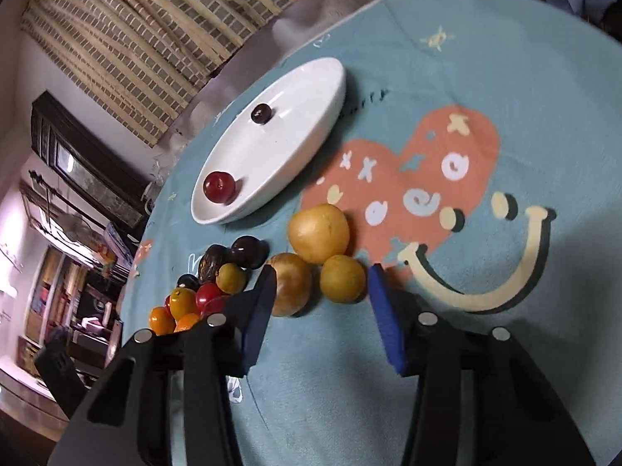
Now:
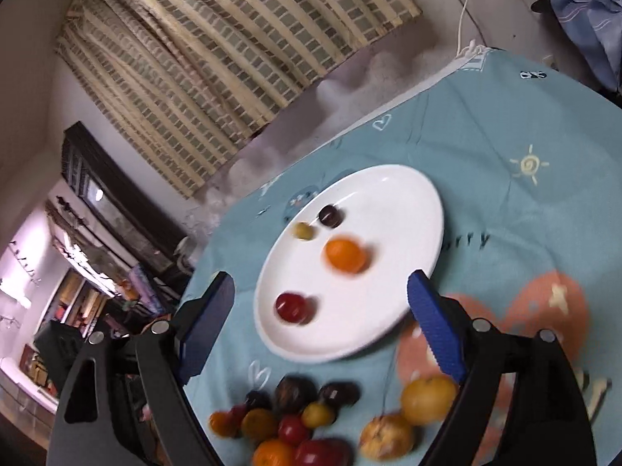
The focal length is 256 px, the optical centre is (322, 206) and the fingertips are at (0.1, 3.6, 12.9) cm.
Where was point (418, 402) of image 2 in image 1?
[302, 230]
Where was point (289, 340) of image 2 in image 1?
[213, 213]
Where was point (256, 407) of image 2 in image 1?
[184, 288]
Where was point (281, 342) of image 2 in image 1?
[206, 216]
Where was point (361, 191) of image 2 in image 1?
[289, 88]
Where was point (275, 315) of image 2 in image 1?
[205, 196]
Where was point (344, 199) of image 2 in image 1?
[275, 98]
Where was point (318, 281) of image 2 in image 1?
[245, 166]
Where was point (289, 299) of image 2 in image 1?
[214, 176]
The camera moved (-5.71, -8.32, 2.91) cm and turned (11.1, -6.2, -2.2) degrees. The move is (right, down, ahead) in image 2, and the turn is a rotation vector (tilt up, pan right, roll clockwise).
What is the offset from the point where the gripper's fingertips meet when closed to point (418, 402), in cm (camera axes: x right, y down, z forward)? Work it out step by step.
In image 1: (302, 230)
Lens distortion: too large to triangulate
Estimated depth ≈ 11.6 cm
Right of the camera ≈ 6.0 cm
Down from the camera ≈ 12.3 cm
From the fingertips = (right, down, depth) - fingertips = (6.0, 12.3, 11.6) - (0.1, 3.6, 12.9) = (5.9, 8.7, -1.3) cm
Would closing now pinch that exact spot? no
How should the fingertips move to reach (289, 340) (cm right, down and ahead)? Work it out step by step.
In image 1: (213, 213)
Lens distortion: too large to triangulate
Estimated depth ≈ 24.6 cm
Right of the camera ≈ -3.5 cm
Down from the camera ≈ 14.4 cm
From the fingertips = (right, down, depth) - fingertips = (-3.5, 14.4, 24.6) - (0.1, 3.6, 12.9) = (-3.6, 10.8, 11.7) cm
Would closing now pinch that exact spot? no
